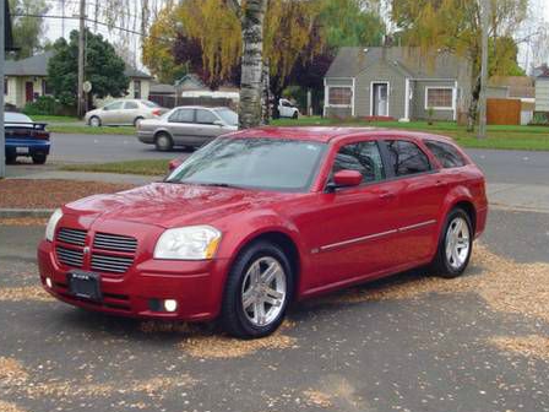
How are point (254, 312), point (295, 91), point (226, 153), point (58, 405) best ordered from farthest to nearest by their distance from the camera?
point (295, 91)
point (226, 153)
point (254, 312)
point (58, 405)

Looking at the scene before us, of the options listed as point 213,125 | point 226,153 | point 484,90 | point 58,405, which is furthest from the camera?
point 484,90

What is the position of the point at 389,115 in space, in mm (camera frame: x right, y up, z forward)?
(7834, 6157, 60770)

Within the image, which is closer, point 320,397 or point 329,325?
point 320,397

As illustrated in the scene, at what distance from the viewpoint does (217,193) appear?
23.4 feet

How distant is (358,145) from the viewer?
799 centimetres

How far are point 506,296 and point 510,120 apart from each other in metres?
50.9

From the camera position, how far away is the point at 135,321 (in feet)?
22.6

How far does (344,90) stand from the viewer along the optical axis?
6167cm

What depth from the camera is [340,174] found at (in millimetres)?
7244

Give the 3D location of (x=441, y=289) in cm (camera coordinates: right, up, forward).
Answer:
(159, -80, 844)

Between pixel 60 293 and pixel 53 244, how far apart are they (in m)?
0.39

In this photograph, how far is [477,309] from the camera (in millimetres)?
7642

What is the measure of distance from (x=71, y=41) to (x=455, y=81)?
2655cm

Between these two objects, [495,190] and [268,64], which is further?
[268,64]

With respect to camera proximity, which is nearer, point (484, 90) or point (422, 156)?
point (422, 156)

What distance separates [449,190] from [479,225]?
0.88 m

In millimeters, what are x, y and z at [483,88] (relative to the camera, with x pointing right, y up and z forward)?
(8080, 4525, 34378)

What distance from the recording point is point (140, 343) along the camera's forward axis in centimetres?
632

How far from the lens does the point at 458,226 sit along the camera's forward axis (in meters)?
9.12

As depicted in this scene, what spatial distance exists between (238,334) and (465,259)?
3.61m

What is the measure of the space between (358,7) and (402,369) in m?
12.8

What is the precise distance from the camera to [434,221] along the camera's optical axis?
28.2 ft
